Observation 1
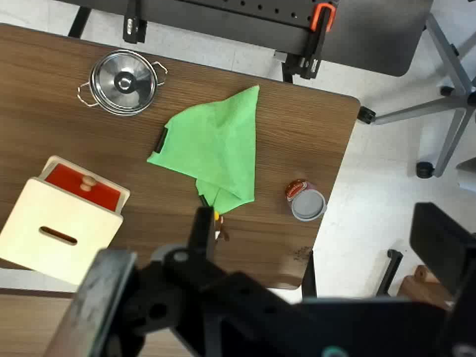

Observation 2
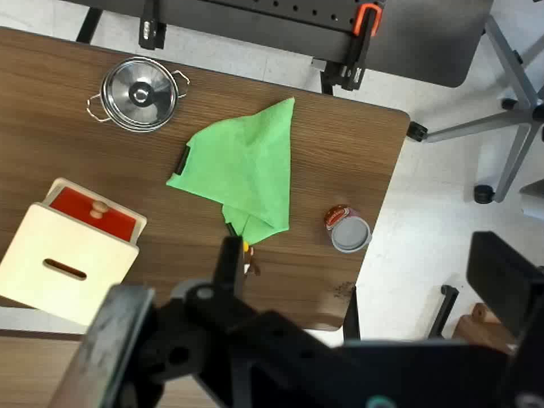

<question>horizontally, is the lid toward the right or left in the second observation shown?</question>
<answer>Left</answer>
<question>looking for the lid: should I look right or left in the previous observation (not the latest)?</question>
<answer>Left</answer>
